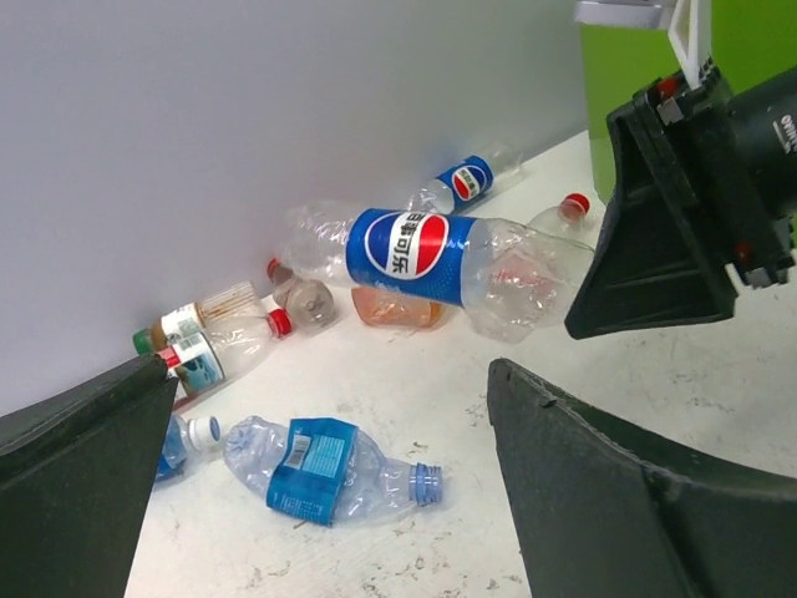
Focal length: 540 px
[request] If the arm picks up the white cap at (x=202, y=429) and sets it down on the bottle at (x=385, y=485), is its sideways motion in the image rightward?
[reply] Yes
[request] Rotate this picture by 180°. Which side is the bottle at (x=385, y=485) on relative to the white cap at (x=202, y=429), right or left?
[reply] Left
